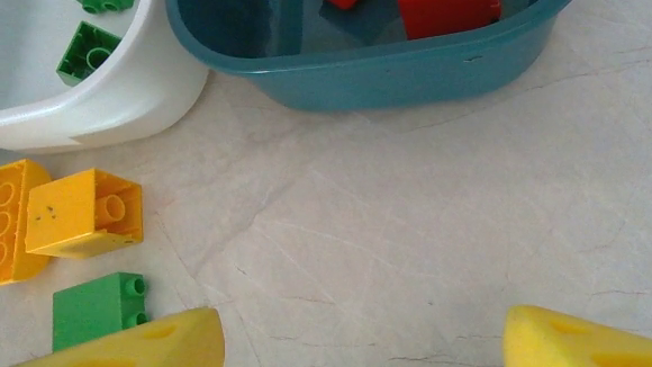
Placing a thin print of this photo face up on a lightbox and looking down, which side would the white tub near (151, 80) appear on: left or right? left
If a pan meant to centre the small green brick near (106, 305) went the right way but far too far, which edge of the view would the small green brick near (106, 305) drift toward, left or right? right
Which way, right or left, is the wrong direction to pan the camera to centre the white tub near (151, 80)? right
